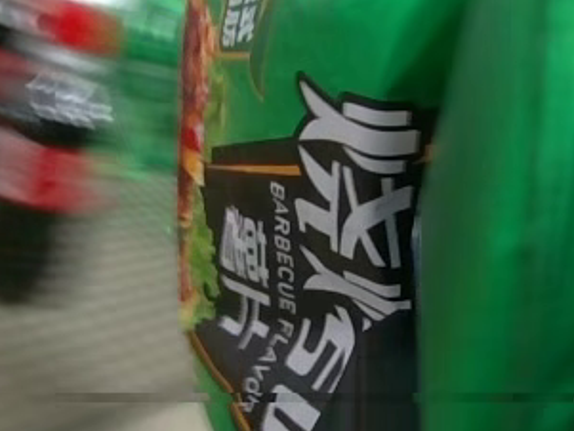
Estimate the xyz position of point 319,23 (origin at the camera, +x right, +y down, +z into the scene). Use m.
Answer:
(0.004, -0.021, 0.086)

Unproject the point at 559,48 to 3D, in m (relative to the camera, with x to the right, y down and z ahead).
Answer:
(0.022, -0.014, 0.060)

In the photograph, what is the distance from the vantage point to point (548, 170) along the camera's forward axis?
6.2cm

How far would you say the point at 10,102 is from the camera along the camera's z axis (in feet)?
1.195

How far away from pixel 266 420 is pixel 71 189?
0.884 feet

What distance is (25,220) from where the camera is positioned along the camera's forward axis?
0.371m

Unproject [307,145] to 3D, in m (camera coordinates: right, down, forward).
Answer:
(0.003, -0.008, 0.094)

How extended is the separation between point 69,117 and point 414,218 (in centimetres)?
29.9

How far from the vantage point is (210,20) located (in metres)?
0.134

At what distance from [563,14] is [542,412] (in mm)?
33

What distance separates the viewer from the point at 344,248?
9.4cm

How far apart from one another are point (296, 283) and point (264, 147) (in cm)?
2.0

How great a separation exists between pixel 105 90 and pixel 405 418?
1.068 feet

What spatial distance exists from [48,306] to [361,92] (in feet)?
1.170

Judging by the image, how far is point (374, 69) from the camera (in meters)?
0.077

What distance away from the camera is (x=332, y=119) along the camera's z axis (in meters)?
0.087

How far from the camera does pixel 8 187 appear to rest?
368mm

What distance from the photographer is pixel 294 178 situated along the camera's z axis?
0.328 ft
